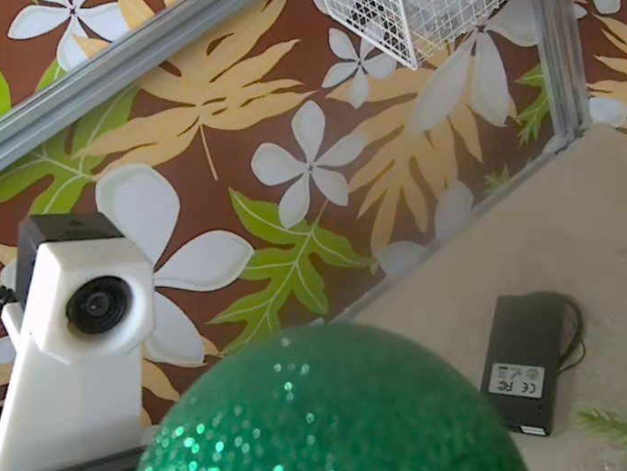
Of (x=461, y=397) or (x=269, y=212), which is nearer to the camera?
(x=461, y=397)

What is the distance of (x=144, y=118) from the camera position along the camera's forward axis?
604 mm

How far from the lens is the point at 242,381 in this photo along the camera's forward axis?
0.075 metres

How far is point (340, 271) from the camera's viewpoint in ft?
2.675

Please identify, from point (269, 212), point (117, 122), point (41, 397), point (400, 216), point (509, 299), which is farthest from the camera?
point (400, 216)

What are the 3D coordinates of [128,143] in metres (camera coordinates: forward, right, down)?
(0.606, -0.184, -0.086)

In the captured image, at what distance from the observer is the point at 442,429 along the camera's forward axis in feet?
0.234

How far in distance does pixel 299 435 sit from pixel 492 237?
74.1 centimetres

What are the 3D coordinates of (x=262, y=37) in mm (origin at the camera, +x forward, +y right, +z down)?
(624, -52, -192)

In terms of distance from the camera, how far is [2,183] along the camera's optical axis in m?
0.568

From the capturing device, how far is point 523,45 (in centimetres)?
79.2

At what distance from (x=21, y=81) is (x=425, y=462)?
1.838 feet

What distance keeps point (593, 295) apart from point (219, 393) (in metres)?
0.666

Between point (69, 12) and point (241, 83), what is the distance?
0.585 feet

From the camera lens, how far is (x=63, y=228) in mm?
201

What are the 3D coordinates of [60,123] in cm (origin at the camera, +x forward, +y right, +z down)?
(53.6, -22.3, -9.2)

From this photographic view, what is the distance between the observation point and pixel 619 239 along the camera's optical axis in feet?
2.275

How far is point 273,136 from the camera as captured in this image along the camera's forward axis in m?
0.682

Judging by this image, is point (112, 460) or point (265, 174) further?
point (265, 174)

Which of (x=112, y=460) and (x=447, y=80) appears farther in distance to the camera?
(x=447, y=80)

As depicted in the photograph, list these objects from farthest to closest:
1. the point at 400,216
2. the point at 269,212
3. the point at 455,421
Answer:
the point at 400,216 → the point at 269,212 → the point at 455,421

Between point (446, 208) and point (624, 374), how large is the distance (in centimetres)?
32.8
